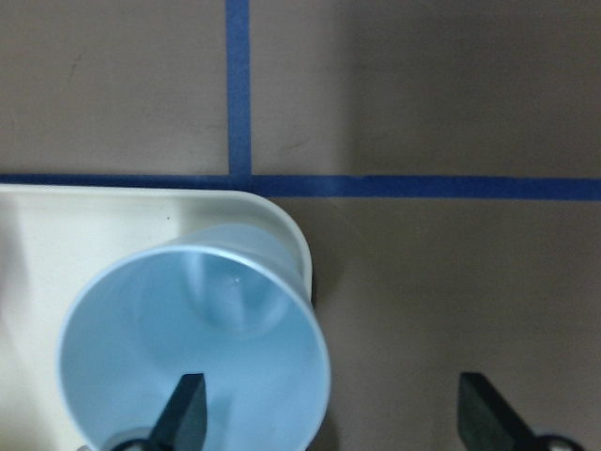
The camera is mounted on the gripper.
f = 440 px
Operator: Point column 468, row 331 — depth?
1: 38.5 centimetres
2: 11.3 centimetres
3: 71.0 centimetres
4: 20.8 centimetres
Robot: 4
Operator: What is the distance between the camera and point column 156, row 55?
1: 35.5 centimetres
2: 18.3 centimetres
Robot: 2
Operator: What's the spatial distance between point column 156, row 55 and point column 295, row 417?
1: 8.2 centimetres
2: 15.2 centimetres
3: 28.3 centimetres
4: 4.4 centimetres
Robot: 2
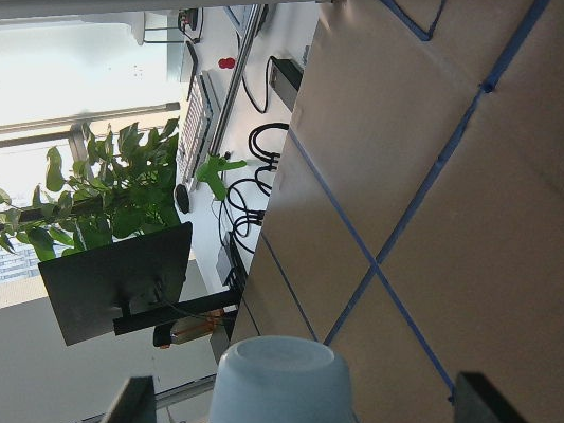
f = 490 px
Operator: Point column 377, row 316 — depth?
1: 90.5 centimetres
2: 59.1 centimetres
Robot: 2
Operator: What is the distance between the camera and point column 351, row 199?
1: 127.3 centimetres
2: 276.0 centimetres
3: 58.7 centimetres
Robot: 3
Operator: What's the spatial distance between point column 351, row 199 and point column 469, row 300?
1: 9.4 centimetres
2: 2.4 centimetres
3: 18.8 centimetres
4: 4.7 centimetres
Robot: 3
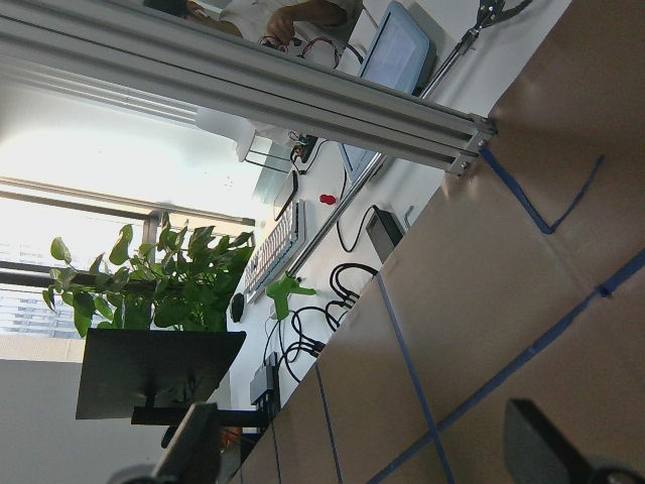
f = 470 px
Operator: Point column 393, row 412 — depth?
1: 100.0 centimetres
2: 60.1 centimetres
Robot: 2
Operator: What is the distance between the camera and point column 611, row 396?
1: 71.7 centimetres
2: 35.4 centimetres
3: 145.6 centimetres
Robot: 2
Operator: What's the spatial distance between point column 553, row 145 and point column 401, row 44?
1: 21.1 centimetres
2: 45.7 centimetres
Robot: 2
